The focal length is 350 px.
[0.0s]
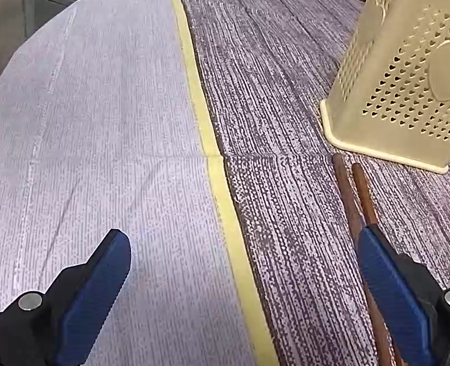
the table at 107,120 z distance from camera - 223 millimeters.
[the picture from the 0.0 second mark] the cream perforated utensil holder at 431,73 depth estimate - 197 millimeters.
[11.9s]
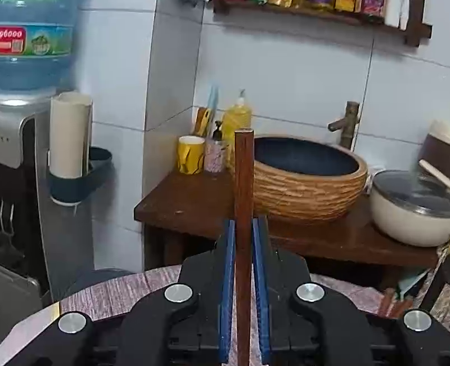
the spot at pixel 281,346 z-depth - 69 millimeters.
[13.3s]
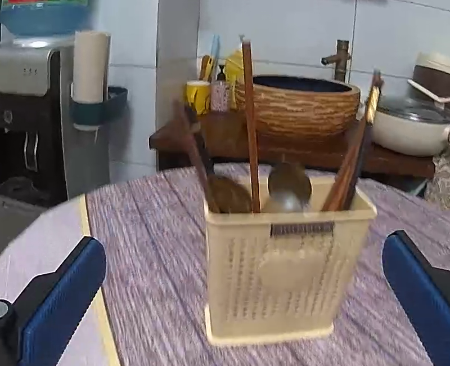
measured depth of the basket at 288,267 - 275 millimeters.
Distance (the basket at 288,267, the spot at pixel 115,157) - 869 millimeters.
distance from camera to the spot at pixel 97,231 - 469 millimeters.
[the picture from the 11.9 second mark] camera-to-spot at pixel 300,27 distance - 1023 millimeters.
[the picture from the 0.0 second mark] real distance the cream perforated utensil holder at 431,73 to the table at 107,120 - 225 millimeters.
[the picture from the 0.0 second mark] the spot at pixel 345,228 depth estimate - 212 millimeters.
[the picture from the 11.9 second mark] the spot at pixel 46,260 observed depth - 752 millimeters.
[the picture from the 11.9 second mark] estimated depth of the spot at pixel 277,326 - 74 millimeters.
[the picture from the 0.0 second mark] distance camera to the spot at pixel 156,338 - 146 millimeters.
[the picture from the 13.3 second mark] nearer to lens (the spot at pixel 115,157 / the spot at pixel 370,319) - The spot at pixel 370,319.
